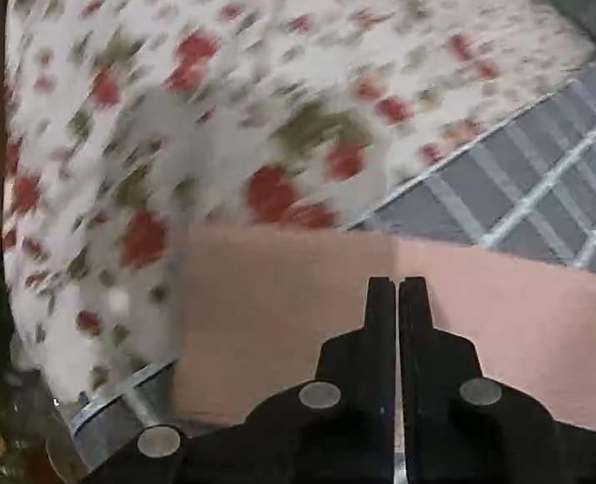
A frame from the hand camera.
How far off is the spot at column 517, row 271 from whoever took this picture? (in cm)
20.2cm
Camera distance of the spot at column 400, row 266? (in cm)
18.9cm
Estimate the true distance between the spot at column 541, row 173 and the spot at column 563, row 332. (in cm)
9.8cm
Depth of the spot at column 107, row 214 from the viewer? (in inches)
7.4in
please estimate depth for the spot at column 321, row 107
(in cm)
22.0cm
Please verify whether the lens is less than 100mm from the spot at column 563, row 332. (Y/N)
N
